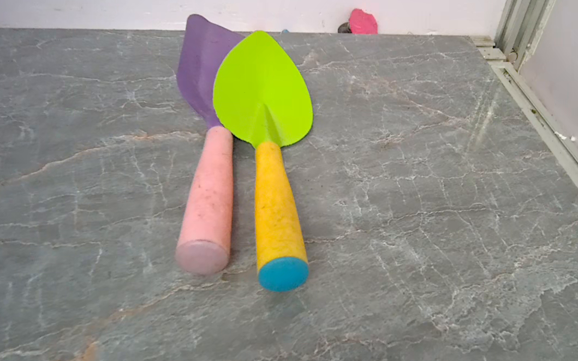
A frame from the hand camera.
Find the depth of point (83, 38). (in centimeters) Looks like 40.0 cm.
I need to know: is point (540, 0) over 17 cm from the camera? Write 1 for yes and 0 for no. 1
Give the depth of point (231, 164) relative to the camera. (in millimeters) Its depth is about 248 mm.
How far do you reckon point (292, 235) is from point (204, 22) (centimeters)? It comes to 21.4 cm.
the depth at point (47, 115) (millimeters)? Roughly 314 mm.
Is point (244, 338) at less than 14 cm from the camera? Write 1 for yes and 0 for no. 0
